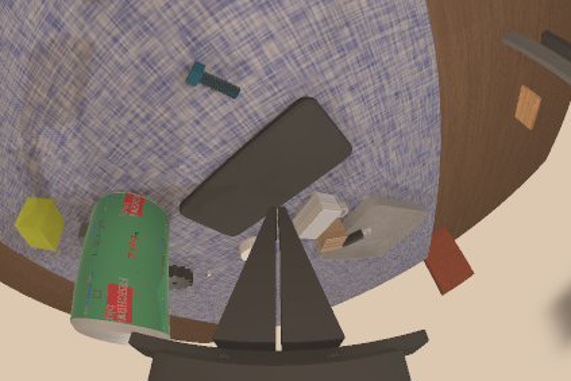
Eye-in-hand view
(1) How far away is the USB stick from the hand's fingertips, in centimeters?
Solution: 18.1 cm
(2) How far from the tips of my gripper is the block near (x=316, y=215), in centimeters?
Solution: 7.5 cm
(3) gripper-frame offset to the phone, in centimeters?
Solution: 0.6 cm to the left / 0.5 cm up / 4.0 cm forward
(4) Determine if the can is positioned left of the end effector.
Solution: Yes
